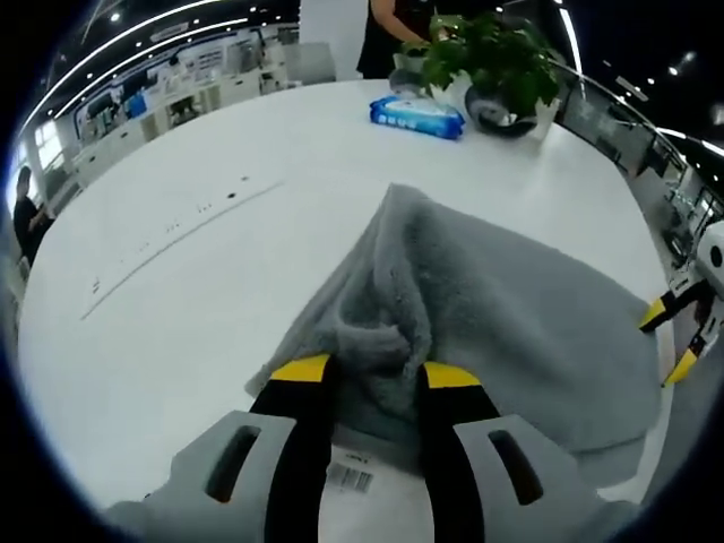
(1) Tell me the distance between the white table seen at column 170, row 294 and the blue wipes packet seen at column 416, row 115.
Solution: 41.3 centimetres
(2) What distance is the blue wipes packet seen at column 416, row 115 from the camera at?
Solution: Approximately 34.4 centimetres.
(3) Which is the far one, the spot at pixel column 557, row 396 or the white table seen at column 170, row 294?
Solution: Looks like the white table seen at column 170, row 294.
(4) Is the spot at pixel column 513, row 141 further away from the camera than the spot at pixel column 307, row 191?
Solution: Yes
(5) Report the depth value at the spot at pixel column 263, row 130.
Solution: Looks like 34.3 centimetres.
(6) Of the spot at pixel column 175, row 265 and the spot at pixel column 360, row 188, which lies nearer to the camera?
Solution: I'd say the spot at pixel column 175, row 265.
